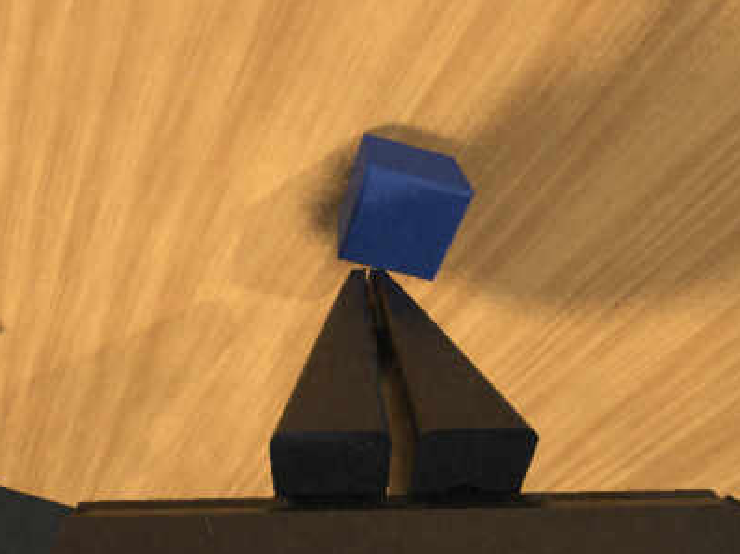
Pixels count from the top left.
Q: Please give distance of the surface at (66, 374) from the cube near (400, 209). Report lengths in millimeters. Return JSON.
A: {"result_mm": 154}
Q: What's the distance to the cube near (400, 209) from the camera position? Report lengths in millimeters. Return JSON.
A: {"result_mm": 118}
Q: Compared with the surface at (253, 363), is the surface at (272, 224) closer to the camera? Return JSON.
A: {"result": true}
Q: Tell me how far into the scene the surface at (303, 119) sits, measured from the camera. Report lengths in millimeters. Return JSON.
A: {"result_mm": 131}
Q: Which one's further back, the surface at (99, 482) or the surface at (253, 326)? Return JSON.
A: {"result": "surface at (99, 482)"}
